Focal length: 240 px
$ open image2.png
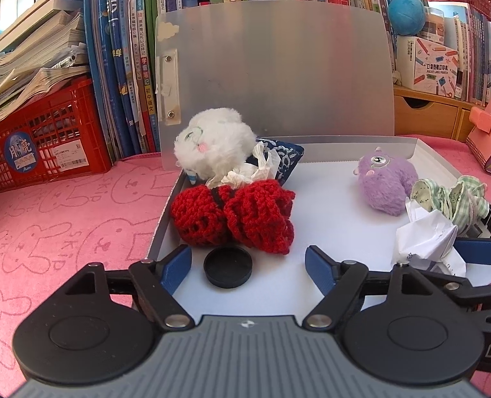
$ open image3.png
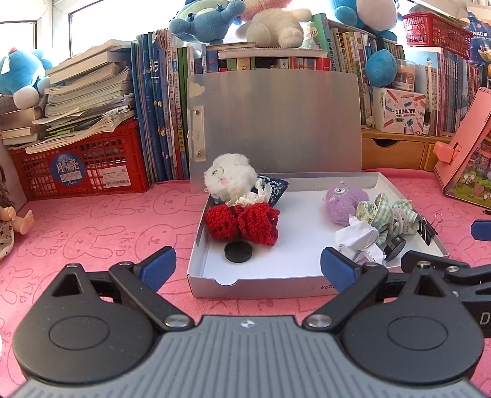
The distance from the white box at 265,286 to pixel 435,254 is 22.7 cm.
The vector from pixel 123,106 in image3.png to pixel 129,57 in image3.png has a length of 11.9 cm.
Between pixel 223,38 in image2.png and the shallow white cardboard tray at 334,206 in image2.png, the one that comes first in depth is the shallow white cardboard tray at 334,206 in image2.png.
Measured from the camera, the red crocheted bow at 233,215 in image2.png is 15.4 cm away.
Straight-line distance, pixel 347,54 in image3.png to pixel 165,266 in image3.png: 51.3 cm.
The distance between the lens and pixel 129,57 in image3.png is 34.9 cm.
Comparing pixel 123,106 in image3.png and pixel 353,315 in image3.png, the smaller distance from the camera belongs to pixel 353,315 in image3.png.
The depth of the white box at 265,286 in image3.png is 21.3 cm.
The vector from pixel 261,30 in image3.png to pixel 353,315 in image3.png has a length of 48.4 cm.
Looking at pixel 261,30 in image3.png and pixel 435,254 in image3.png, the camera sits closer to pixel 435,254 in image3.png.
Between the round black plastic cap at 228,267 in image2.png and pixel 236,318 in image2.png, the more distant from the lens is the round black plastic cap at 228,267 in image2.png.
